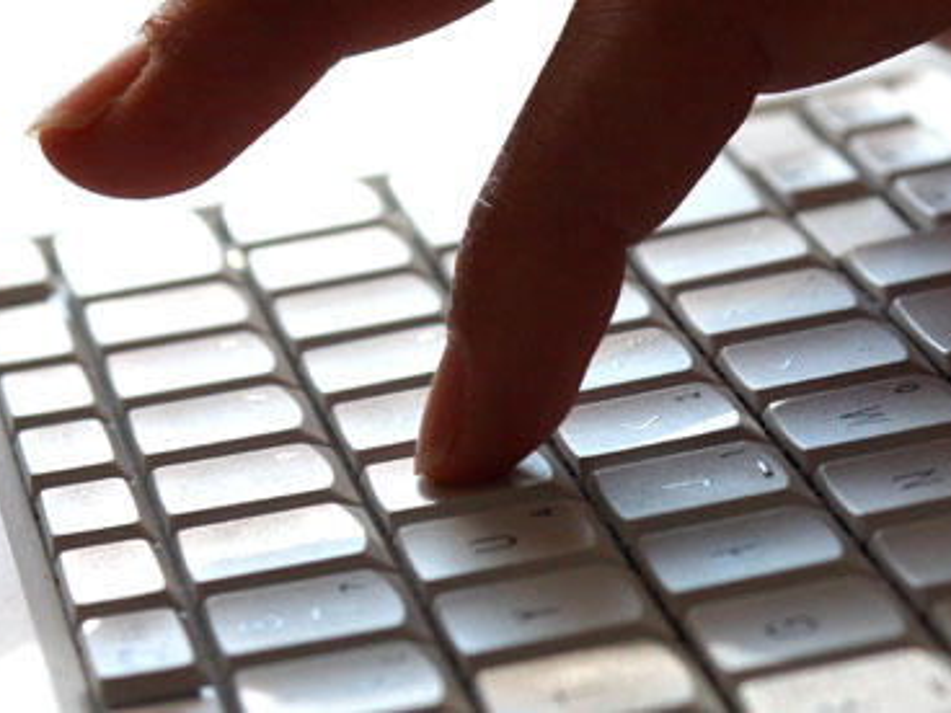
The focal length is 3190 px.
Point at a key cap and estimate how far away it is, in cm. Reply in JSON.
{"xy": [543, 616], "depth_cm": 24.3}
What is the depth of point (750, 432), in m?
0.264
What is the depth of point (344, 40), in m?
0.287
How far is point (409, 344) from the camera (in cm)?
28.3
